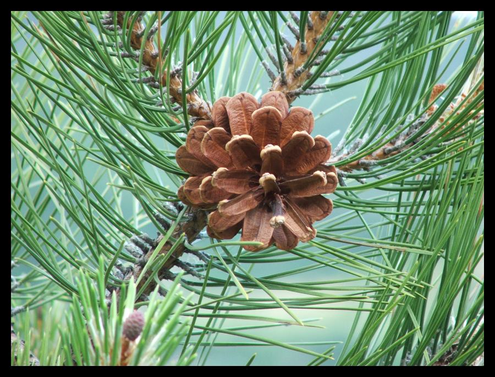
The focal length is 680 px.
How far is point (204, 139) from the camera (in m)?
0.27
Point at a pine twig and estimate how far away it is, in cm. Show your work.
Position in the image: (405, 135)
Edge pixels: (341, 170), (484, 85)
Size in pixels = √((484 - 341)² + (170 - 85)²) = 166 px
Actual size ≈ 7.9 cm
Distance = focal length · actual size / size in pixels = 680 · 7.9 / 166 = 32.4 cm
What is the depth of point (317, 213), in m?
0.28
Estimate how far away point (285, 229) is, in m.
0.27
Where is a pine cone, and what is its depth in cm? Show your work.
Position in the image: (258, 170)
Edge pixels: (202, 120), (315, 234)
Size in pixels = √((315 - 202)² + (234 - 120)²) = 161 px
Actual size ≈ 6.5 cm
Distance = focal length · actual size / size in pixels = 680 · 6.5 / 161 = 27.5 cm
